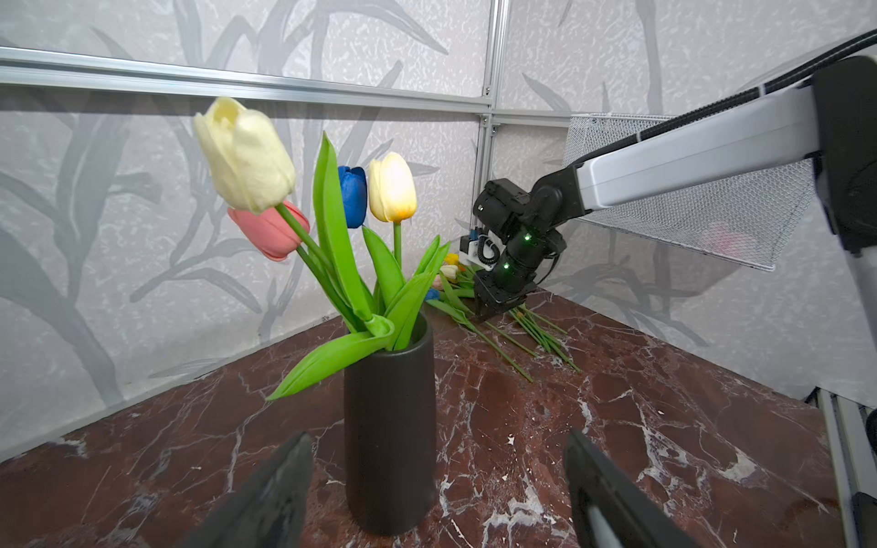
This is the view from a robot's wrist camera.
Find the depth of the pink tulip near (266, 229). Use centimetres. Somewhere near 19 cm.
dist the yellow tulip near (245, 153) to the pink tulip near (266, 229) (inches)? That's roughly 3 in.
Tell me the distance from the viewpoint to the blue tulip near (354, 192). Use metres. The camera is 0.23 m from the blue tulip near (354, 192).
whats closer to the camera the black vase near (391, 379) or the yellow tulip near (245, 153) The closer one is the yellow tulip.
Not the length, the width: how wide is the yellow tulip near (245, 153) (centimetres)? Something like 3 cm.
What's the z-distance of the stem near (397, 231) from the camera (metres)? I'd estimate 0.24 m.
